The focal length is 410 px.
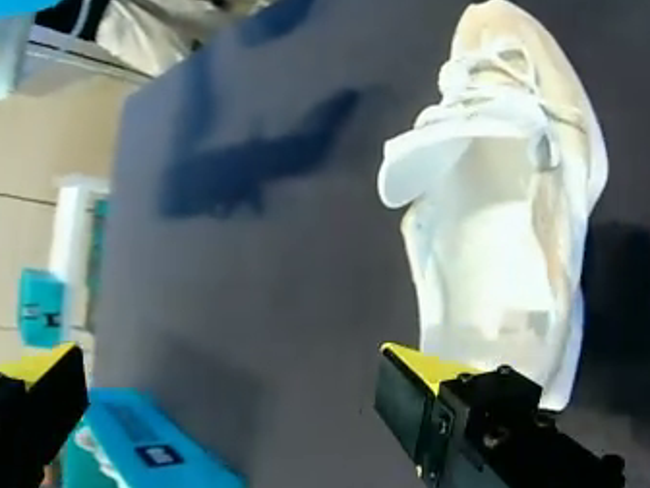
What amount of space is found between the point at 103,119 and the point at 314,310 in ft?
6.649

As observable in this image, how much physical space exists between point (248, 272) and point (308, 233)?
0.107 metres

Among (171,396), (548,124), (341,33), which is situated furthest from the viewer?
(171,396)

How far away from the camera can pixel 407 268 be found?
342 millimetres

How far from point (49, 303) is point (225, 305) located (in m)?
1.289

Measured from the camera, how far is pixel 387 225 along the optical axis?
361 millimetres

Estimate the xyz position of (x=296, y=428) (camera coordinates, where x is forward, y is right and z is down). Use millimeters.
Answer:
(404, -21, 196)

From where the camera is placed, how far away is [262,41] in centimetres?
51.8

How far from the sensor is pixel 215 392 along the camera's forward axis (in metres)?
0.510

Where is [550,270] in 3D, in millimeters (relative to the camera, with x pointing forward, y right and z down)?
(177, 110, 15)

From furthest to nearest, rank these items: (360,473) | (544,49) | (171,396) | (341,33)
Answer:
(171,396) → (341,33) → (360,473) → (544,49)

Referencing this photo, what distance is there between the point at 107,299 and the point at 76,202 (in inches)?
33.17

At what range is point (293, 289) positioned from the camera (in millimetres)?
434

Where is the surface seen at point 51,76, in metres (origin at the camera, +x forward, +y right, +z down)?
(1.628, -1.384, -0.853)

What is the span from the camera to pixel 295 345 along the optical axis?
0.424m

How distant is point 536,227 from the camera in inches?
6.68

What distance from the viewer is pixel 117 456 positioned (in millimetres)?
428

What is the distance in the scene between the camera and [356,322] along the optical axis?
372 millimetres

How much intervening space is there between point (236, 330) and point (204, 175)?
24.2 centimetres

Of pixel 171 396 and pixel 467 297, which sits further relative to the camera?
pixel 171 396

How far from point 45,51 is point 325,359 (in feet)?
6.757

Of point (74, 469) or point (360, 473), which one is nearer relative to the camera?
point (360, 473)

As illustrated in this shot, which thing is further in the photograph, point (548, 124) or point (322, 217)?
point (322, 217)
